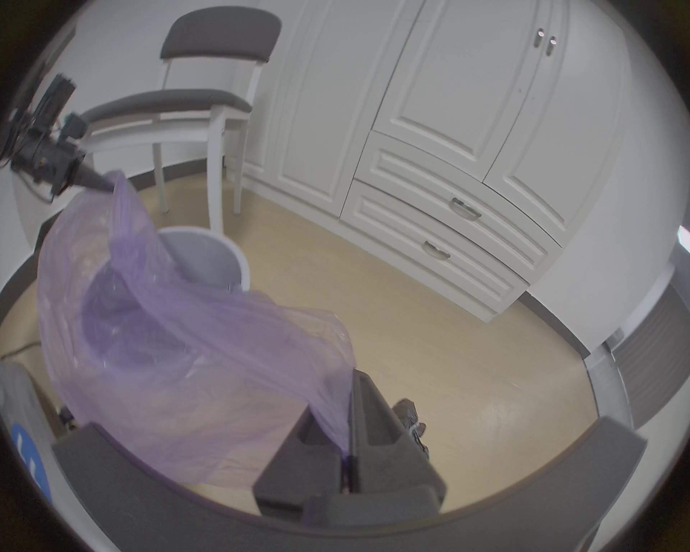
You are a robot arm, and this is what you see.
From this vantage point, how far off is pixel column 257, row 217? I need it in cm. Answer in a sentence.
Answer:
Relative to the camera, pixel column 257, row 217 sits at a depth of 73 cm.
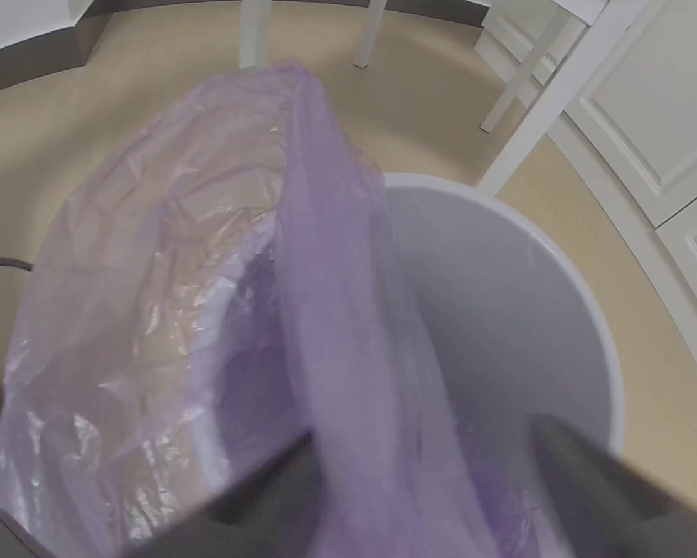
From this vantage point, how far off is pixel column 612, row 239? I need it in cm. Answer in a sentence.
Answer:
Relative to the camera, pixel column 612, row 239 sits at a depth of 56 cm.
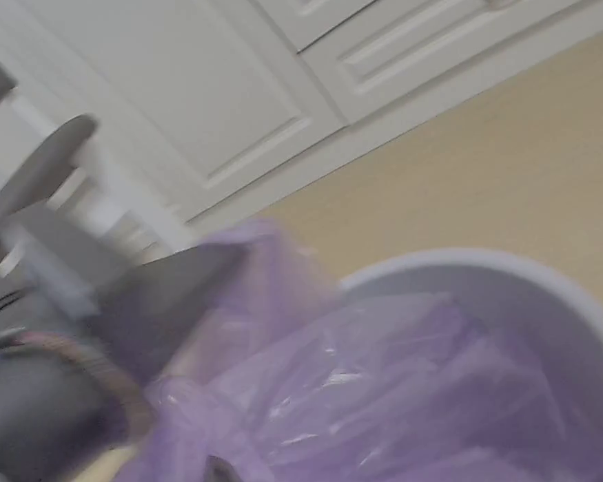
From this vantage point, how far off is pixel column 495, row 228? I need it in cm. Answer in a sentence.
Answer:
Relative to the camera, pixel column 495, row 228 sits at a depth of 50 cm.
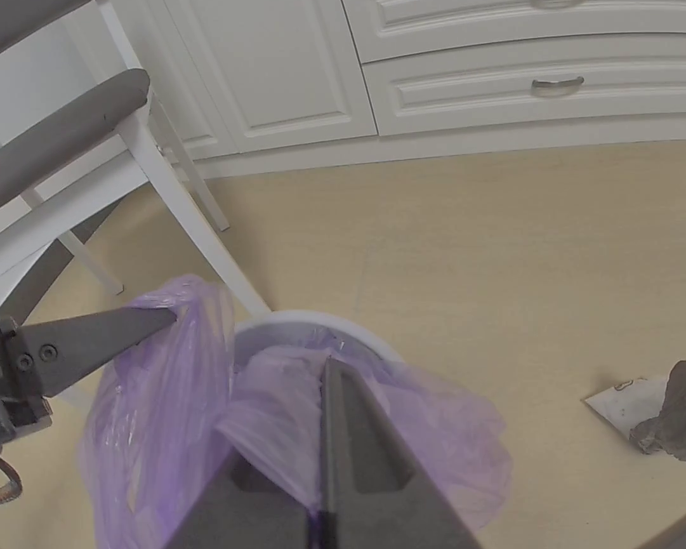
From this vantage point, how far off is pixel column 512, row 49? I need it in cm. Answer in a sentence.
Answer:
Relative to the camera, pixel column 512, row 49 sits at a depth of 49 cm.
